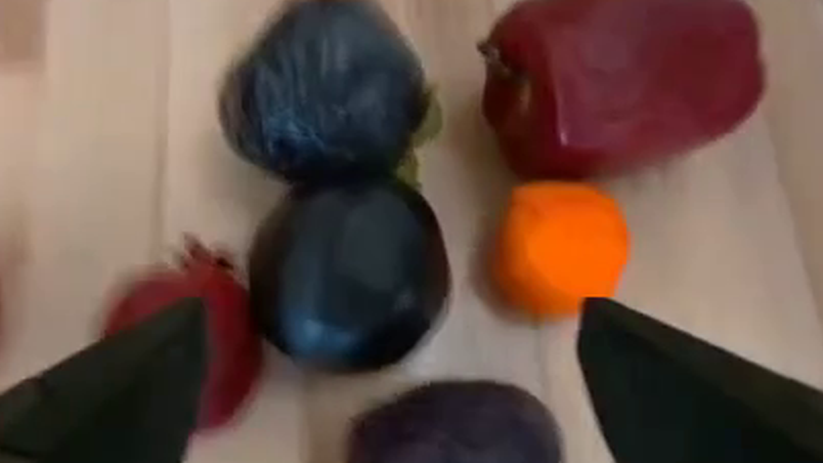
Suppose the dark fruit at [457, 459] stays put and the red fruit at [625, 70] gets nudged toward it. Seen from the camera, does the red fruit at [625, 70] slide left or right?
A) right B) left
B) left
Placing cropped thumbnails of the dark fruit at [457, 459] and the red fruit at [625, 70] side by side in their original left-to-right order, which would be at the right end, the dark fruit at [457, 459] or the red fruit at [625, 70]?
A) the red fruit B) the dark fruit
A) the red fruit
